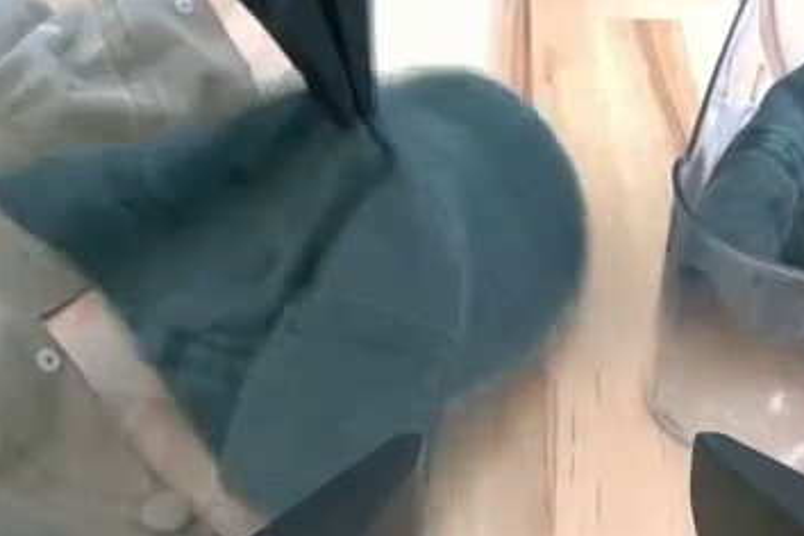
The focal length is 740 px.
distance, fingertips to the hat @ (x=26, y=82) (inches)	11.9
